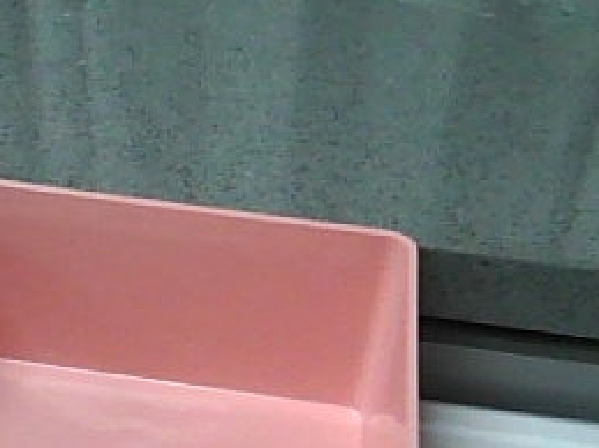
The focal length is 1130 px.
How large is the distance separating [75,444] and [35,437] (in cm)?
1.9

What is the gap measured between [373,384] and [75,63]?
0.282 m

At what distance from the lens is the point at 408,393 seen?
420 mm

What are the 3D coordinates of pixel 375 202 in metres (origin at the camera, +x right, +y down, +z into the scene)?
(0.037, -0.011, 0.563)

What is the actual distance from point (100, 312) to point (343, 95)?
0.218 m

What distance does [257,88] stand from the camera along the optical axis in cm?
67.6

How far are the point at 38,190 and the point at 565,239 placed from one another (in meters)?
0.249

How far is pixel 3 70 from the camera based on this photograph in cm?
66.0

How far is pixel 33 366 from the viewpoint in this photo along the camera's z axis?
55.9 cm

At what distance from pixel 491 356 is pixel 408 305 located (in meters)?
0.106

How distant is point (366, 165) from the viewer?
0.599m

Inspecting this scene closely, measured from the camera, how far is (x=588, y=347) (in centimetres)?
56.1

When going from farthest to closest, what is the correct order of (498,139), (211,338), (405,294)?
1. (498,139)
2. (211,338)
3. (405,294)

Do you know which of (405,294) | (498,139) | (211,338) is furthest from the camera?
(498,139)

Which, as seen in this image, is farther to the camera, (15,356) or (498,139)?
(498,139)

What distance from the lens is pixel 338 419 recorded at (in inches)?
21.63

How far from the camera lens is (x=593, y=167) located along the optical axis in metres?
0.624

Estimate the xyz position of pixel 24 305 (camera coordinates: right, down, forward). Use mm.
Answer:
(-134, 40, 543)

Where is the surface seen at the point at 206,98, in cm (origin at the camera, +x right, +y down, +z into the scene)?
(-5.3, -7.2, 65.5)

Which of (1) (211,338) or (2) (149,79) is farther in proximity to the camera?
(2) (149,79)

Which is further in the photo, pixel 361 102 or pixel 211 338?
pixel 361 102

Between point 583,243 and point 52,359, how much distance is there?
0.869ft

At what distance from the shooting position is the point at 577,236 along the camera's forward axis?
0.553 meters
